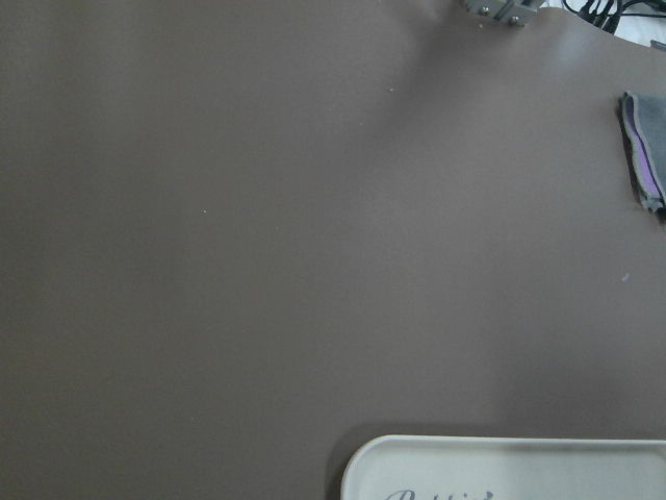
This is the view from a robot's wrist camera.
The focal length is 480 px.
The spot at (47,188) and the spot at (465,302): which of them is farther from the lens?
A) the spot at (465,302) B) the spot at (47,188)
A

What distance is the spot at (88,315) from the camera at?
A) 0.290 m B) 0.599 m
A

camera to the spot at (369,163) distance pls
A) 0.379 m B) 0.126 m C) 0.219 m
A

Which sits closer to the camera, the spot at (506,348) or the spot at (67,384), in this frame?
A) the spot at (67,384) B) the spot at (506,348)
A

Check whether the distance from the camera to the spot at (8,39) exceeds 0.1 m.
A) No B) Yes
B

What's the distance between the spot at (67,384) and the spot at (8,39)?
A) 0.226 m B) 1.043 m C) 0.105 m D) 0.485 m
A

